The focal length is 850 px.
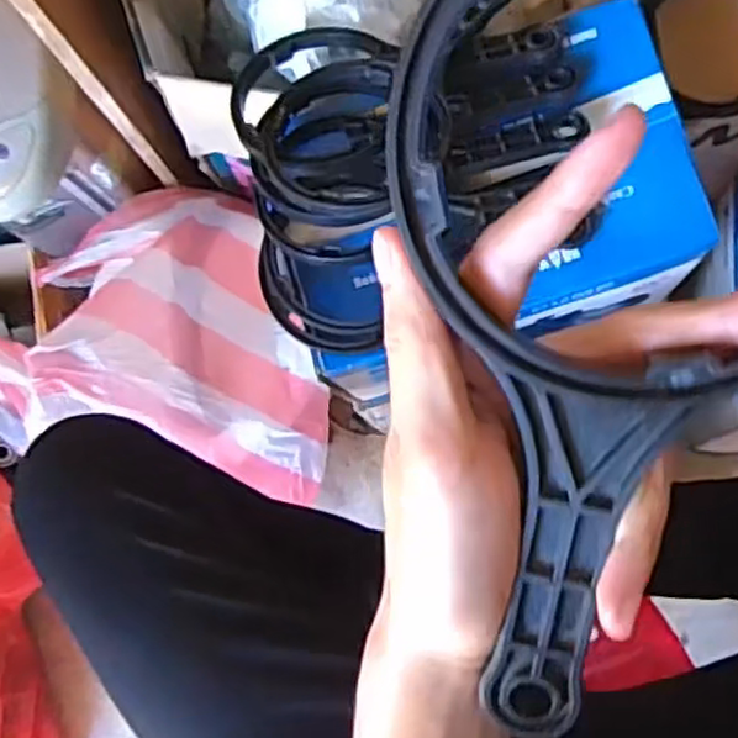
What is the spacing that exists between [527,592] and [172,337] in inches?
24.75

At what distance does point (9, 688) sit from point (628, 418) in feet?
3.365

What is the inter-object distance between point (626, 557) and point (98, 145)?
30.01 inches

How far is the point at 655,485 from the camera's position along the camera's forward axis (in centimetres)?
24.0

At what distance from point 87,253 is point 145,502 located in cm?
44.7

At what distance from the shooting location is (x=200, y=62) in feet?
2.719

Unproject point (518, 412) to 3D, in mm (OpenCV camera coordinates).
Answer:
(42, 13, 235)

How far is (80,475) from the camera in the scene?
0.569 meters

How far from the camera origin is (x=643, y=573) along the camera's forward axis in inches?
9.27

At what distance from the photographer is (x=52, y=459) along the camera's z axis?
1.905 ft

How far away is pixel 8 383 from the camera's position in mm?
830

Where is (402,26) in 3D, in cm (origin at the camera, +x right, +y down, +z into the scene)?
(2.8, -26.2, 68.3)

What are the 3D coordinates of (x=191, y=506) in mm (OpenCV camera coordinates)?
(-124, 100, 596)

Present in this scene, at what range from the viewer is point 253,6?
2.406 ft

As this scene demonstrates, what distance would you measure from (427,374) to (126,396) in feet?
1.966

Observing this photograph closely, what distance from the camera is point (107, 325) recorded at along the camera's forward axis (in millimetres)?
775

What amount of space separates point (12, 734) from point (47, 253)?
598 millimetres

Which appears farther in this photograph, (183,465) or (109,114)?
(109,114)

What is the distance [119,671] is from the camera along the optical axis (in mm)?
558
